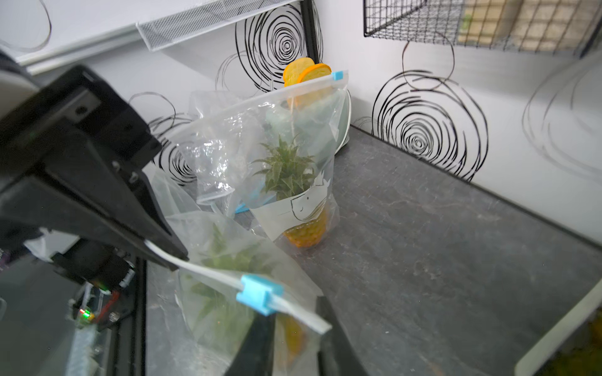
the blue clip @ (260, 296) lateral side vs the fingertips - left
fingertip approach distance the pineapple @ (289, 174) - 0.24 metres
the pineapple @ (289, 174) horizontal side vs hand - left
